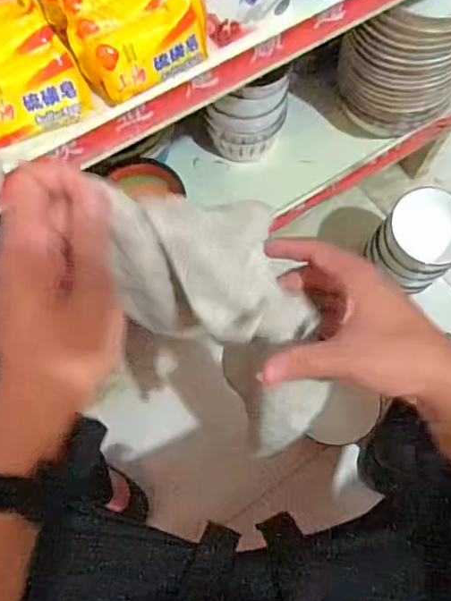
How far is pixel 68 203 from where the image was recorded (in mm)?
300

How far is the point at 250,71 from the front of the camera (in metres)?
0.527

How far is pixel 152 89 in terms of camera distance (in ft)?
1.574

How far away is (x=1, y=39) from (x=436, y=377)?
0.430 m

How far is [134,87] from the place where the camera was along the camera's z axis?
1.539ft

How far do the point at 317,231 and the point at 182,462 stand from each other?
47.8 centimetres

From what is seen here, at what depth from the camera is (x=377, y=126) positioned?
2.839 ft

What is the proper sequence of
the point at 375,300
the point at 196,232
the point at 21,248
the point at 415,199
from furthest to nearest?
the point at 415,199 > the point at 375,300 > the point at 196,232 > the point at 21,248

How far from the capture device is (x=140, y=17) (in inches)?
17.60

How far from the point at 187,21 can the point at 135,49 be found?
0.052 m

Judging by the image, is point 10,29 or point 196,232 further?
point 10,29

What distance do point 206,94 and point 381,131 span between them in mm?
442

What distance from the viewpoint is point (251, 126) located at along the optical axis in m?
0.816

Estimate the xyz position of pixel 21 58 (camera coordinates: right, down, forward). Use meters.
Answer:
(-0.166, -0.196, 0.450)

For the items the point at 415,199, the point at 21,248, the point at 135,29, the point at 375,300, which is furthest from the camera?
the point at 415,199

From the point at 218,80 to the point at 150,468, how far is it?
0.600 meters

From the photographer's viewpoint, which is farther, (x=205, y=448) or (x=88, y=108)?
(x=205, y=448)

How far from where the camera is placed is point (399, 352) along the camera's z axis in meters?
0.342

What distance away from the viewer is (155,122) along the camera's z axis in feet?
1.657

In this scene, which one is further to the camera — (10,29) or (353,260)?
(10,29)

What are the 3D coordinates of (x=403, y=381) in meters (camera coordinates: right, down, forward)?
(0.113, 0.052, 0.338)

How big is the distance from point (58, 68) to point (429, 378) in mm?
375

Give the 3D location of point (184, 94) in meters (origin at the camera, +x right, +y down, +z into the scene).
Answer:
(-0.038, -0.187, 0.506)
